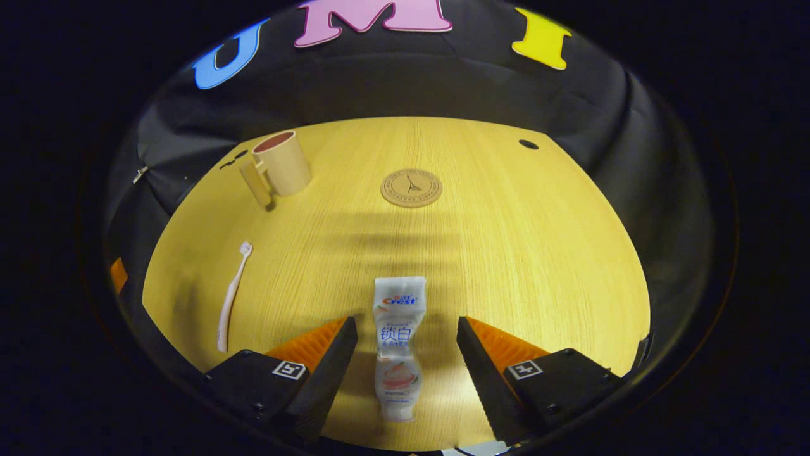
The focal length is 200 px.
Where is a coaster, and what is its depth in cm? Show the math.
Pixel: (412, 185)
Edges: (381, 188), (442, 188)
Size in the image = 442 - 381 = 61 px
Real size ≈ 9.0 cm
Distance = focal length * real size / size in the image = 200 * 9.0 / 61 = 29.5 cm
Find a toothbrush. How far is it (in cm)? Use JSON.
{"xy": [245, 249], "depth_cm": 22.5}
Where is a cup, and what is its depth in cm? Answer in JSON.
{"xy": [276, 173], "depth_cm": 26.0}
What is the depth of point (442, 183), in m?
0.301
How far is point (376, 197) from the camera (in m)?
0.286
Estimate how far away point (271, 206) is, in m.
0.289
